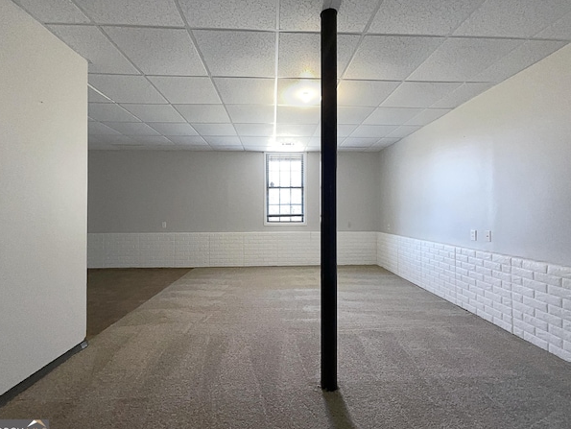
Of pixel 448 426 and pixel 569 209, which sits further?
pixel 569 209

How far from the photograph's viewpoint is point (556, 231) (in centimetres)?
311

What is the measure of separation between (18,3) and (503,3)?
3163mm

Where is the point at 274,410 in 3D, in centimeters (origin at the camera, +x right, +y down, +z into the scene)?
(-6, 118, 223)

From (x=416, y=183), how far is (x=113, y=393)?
17.0ft

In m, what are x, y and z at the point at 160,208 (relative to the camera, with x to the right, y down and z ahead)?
(-2.72, -0.13, 8.08)

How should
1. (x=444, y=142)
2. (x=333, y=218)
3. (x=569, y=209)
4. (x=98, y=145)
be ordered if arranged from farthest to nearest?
(x=98, y=145) > (x=444, y=142) > (x=569, y=209) > (x=333, y=218)

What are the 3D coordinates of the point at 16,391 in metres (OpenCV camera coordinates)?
(-1.74, 1.14, 2.41)

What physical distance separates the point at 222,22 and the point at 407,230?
501cm

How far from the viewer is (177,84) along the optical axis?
3914 millimetres

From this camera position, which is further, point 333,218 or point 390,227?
point 390,227

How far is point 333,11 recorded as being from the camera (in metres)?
2.47

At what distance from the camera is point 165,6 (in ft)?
8.03

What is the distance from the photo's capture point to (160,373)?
8.98 ft

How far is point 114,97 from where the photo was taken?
434cm

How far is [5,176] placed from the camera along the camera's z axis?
2316 millimetres

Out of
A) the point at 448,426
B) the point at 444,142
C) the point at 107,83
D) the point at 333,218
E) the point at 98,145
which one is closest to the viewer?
the point at 448,426

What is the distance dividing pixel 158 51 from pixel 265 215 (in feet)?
17.5

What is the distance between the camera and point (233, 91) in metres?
4.13

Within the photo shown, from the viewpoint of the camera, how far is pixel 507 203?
3.75 meters

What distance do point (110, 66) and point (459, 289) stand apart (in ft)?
15.2

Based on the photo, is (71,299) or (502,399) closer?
(502,399)

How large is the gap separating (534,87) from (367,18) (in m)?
1.86
